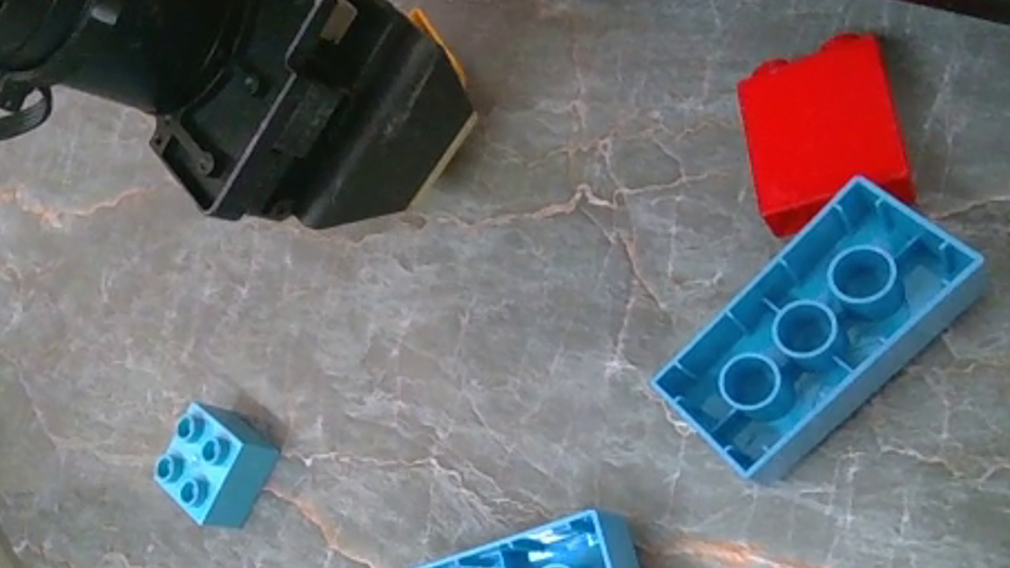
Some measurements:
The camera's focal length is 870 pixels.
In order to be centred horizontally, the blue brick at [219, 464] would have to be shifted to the right.
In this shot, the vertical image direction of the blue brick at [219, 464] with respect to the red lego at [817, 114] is down.
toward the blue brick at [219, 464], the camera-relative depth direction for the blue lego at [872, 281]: farther
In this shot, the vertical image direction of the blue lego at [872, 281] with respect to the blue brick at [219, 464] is up.
